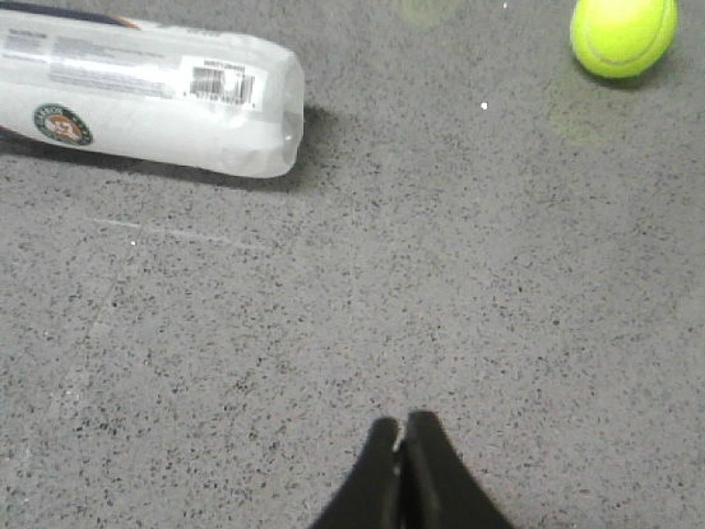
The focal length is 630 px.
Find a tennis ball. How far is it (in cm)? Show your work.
Location: (618, 37)
Endpoints: (571, 38), (672, 38)
Apparent span = 672 - 571 = 101 px
Physical span ≈ 6.4 cm
Depth = focal length · physical span / apparent span = 630 · 6.4 / 101 = 39.9 cm
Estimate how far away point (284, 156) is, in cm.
34.8
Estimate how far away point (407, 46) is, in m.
0.453
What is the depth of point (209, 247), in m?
0.350
